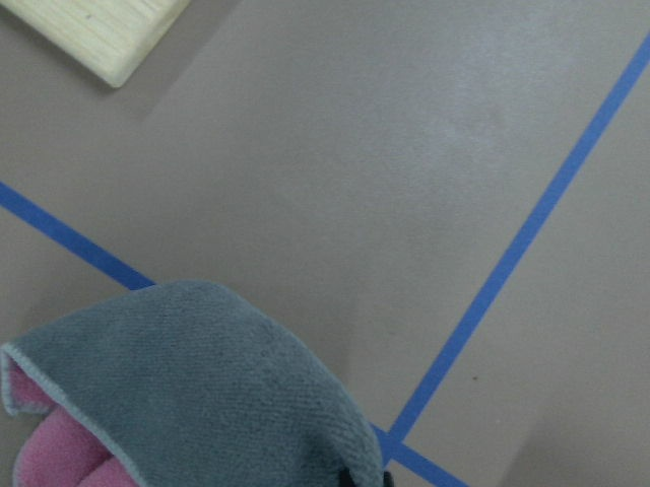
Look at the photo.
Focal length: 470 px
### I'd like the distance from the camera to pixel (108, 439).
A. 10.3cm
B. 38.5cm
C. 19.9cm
C

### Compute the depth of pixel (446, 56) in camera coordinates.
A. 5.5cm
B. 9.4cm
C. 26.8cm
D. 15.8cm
C

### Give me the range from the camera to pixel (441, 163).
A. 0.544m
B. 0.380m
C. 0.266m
C

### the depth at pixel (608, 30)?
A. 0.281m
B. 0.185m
A

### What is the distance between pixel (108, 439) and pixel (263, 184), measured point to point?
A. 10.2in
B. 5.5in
B

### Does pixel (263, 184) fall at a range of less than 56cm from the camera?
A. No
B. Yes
B

